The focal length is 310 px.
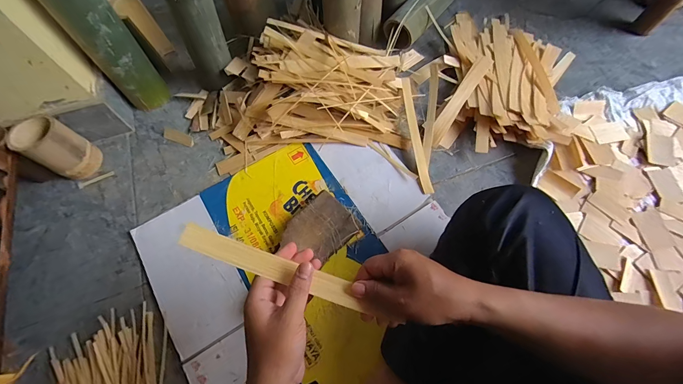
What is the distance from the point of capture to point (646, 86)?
2.418ft

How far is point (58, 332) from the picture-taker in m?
0.548

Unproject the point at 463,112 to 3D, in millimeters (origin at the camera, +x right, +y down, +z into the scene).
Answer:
(273, -178, 703)

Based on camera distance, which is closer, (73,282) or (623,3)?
(73,282)

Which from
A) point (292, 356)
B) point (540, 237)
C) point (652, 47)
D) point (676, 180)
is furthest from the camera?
point (652, 47)

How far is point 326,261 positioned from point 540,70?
67.2 centimetres

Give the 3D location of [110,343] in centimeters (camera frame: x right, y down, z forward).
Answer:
(-38.8, 25.5, 52.9)

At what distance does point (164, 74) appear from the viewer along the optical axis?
0.773 m

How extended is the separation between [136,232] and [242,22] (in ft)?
1.674

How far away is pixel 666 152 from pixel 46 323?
4.154 ft

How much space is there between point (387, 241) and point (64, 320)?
59.7 centimetres

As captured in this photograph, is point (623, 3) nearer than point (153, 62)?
No

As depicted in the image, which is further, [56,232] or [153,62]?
[153,62]

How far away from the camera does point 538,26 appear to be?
2.837 feet

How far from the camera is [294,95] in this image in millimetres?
667

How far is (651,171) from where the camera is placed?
659 mm

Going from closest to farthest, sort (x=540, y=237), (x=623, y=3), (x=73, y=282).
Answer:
1. (x=540, y=237)
2. (x=73, y=282)
3. (x=623, y=3)

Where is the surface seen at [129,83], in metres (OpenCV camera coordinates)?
(-0.458, -0.235, 0.680)

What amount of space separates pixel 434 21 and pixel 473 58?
0.486ft

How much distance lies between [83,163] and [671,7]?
148.3cm

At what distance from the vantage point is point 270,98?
68.3cm

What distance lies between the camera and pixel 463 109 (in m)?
0.701

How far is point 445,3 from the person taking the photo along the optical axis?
84.4cm
